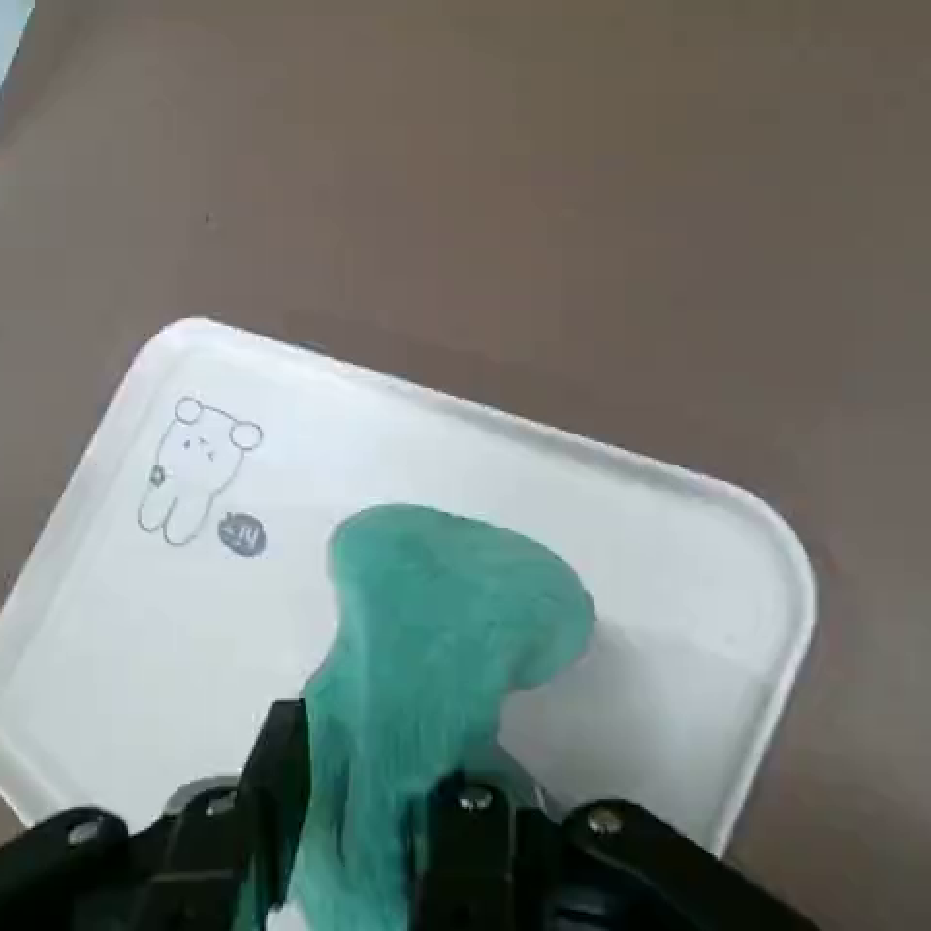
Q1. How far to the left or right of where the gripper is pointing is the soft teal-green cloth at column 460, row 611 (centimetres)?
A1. 1.9 right

